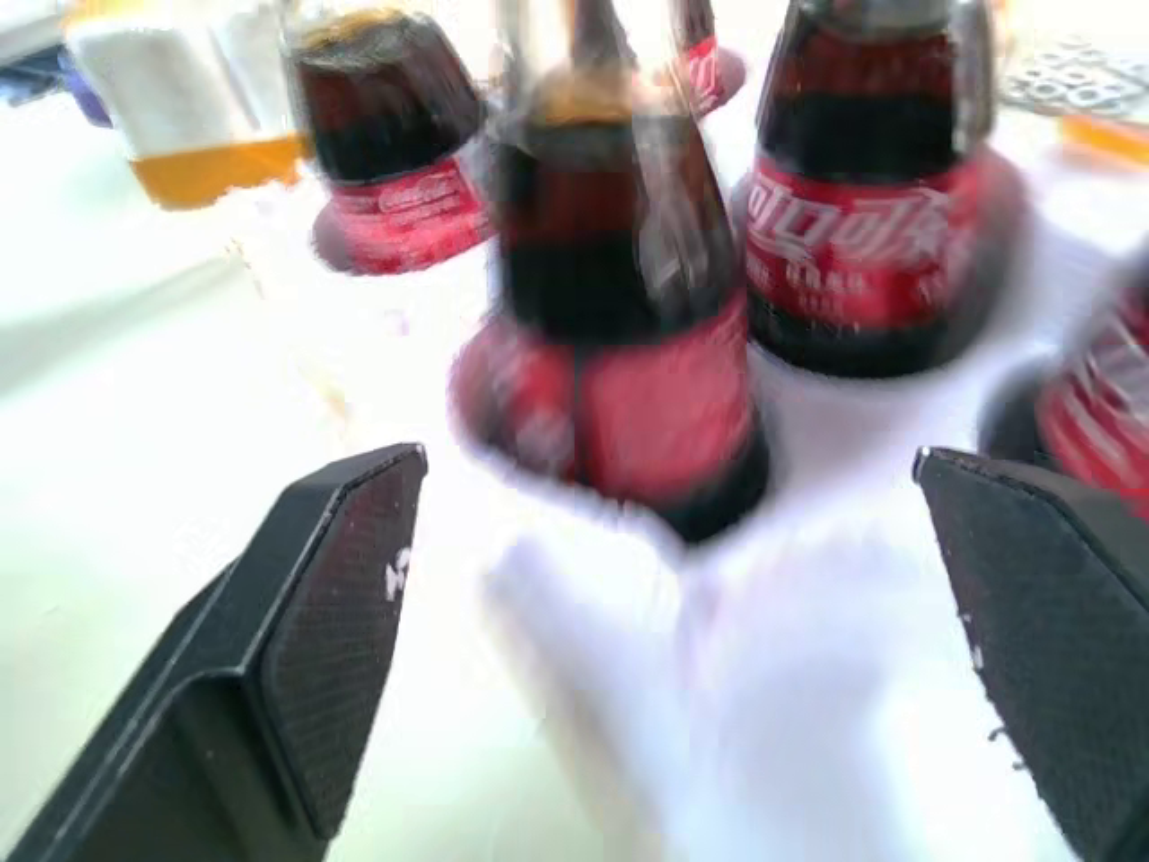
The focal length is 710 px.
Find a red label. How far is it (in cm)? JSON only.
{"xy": [844, 255], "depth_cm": 16.0}
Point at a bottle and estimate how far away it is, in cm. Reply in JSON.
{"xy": [604, 376], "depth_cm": 13.0}
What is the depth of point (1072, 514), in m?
0.070
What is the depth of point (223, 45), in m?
0.368
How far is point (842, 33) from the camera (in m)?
0.140
